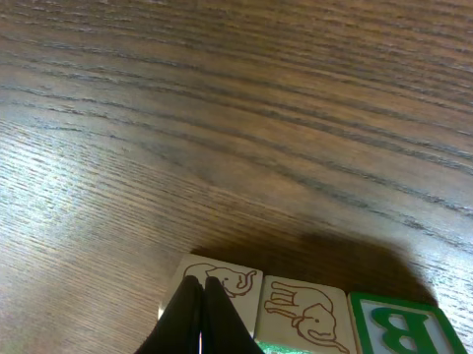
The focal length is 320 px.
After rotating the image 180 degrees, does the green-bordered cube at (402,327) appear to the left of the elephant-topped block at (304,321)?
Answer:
yes
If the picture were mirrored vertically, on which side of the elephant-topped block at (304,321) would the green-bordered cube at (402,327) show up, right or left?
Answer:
right
